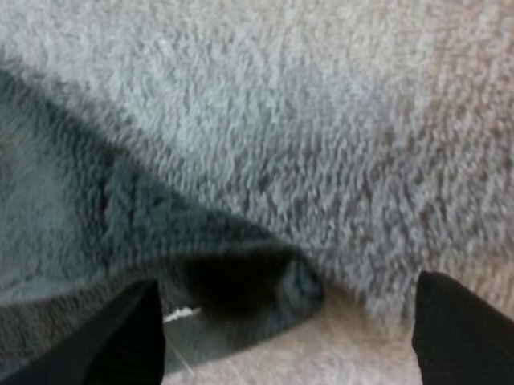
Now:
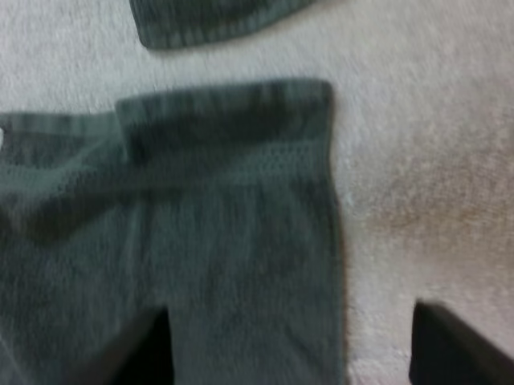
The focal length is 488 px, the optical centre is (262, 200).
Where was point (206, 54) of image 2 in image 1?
out of view
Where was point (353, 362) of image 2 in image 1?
out of view
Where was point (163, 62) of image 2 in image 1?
out of view
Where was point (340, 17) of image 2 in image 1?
out of view
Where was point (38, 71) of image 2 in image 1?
out of view
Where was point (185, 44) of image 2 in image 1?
out of view
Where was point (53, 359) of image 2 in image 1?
out of view
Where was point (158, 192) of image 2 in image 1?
out of view
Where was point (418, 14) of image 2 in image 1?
out of view
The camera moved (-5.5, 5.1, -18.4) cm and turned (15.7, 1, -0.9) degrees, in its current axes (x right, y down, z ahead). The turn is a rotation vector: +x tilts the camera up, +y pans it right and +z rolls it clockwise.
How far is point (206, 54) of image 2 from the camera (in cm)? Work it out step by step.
Match in image 1: out of view, so can't triangulate
Estimated depth ~ 36.3 cm
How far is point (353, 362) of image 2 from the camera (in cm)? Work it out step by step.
Match in image 1: out of view, so can't triangulate
Estimated depth ~ 31.5 cm
